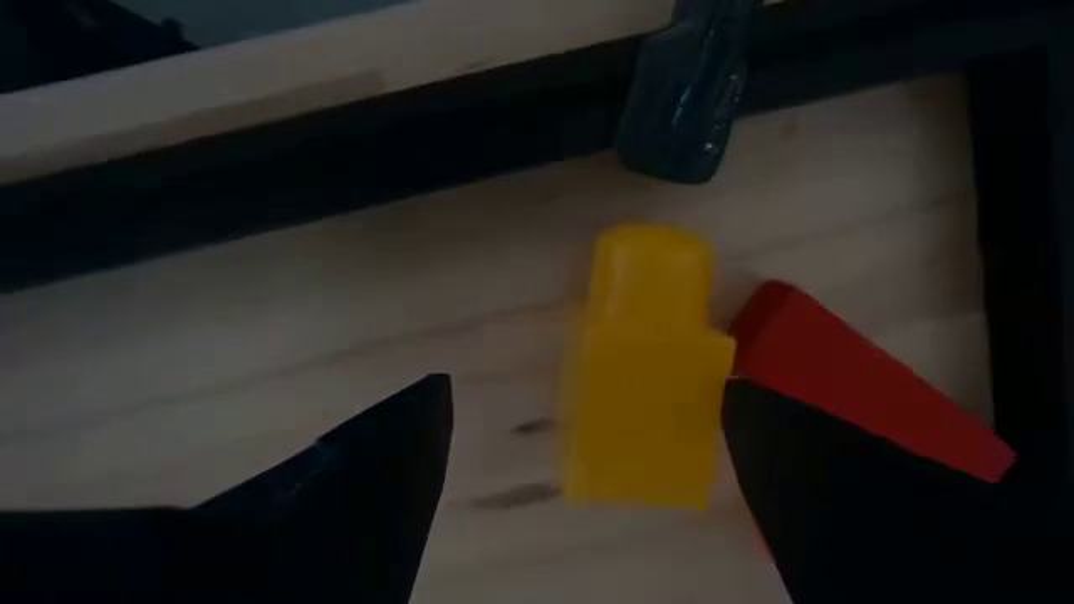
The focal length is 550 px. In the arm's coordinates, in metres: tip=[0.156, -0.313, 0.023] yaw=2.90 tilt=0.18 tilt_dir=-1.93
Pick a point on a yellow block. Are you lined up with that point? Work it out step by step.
Yellow block: at (645, 373)
Going straight down, the gripper lands at: (595, 398)
Gap right in the image ≈ 0.009 m
Gap up in the image ≈ 0.005 m
Image right, in the arm's axes = (cos(yaw), sin(yaw)) = (cos(2.90), sin(2.90)) = (-0.971, 0.239)
Image up, in the arm's axes = (-sin(yaw), cos(yaw)) = (-0.239, -0.971)
Move = gap right * image right + gap up * image up = 0.009 * (-0.971, 0.239) + 0.005 * (-0.239, -0.971) = (-0.010, -0.003) m
Target = tip + move = (0.156, -0.313) + (-0.010, -0.003) = (0.146, -0.316) m
Distance to move = sqrt((-0.010)^2 + (-0.003)^2) = 0.010 m
Lined up (within 0.02 m)? 0.010 < 0.02, so yes
